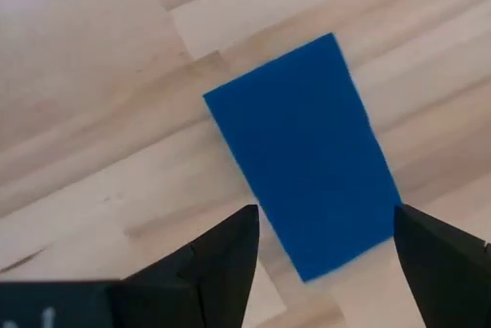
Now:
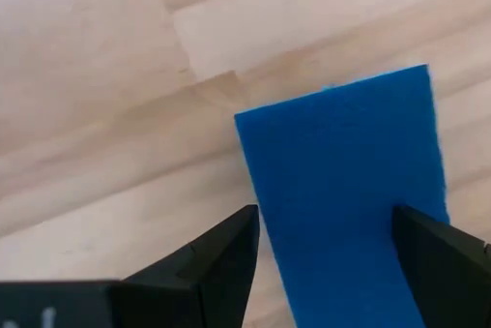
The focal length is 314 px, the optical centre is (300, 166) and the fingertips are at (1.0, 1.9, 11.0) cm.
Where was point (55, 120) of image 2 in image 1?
[89, 97]
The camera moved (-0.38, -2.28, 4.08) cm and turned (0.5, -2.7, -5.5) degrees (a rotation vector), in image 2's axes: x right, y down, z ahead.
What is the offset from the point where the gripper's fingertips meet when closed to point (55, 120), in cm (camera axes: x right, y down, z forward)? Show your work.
Match in image 1: (89, 97)
Lens distortion: small
Without the rotation = (89, 97) rotated by (-0.5, 2.7, 5.5) degrees = (117, 83)
Shift in x = 117 − 55 = 62 px
Pixels from centre = 117 − 300 = -183 px
Depth = (focal length × move right − pixels from centre × move ahead) / shift = (314 × (-0.38) − (-183) × 4.08) / 62 = (-119.32 − (-746.64)) / 62 = 627.32 / 62 = 10.1 cm
Right of the camera = (x − centre x) × depth / focal length = (55 − 300) × 10.1 / 314 = -7.9 cm
Down from the camera = (y − centre y) × depth / focal length = (120 − 166) × 10.1 / 314 = -1.5 cm
From the fingertips = (right, down, depth) − fingertips = (-7.9, -1.5, 10.1) − (1.0, 1.9, 11.0) = (-8.9, -3.4, -0.9) cm
Between the fingers? no
